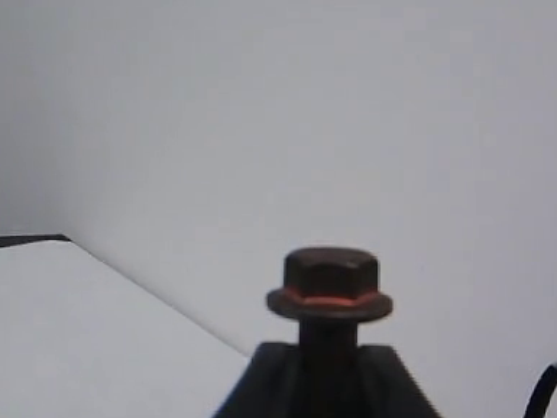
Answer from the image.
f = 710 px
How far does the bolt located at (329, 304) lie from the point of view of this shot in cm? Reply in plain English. Maybe 11.3 centimeters.
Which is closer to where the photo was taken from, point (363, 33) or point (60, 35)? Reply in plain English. Point (363, 33) is closer to the camera.
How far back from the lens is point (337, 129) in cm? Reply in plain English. Maybe 74.1 centimeters.
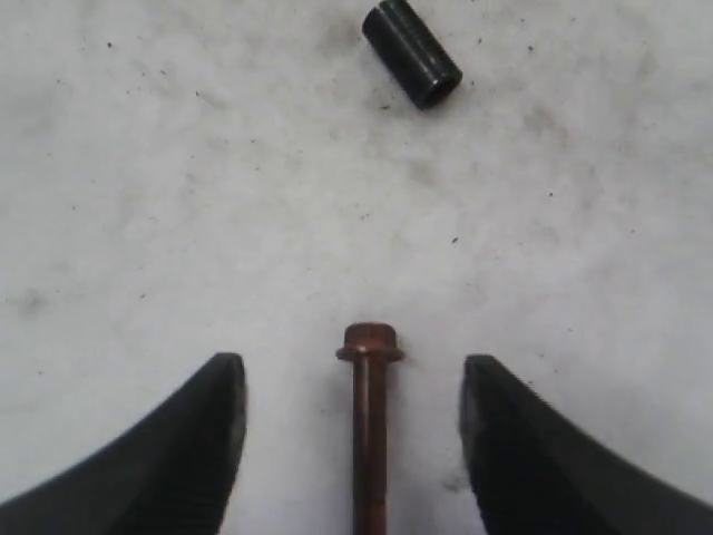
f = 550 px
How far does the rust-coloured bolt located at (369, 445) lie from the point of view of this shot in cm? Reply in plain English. Maybe 15.7 centimeters.
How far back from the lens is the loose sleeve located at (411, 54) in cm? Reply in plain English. Maybe 17.6 centimeters.
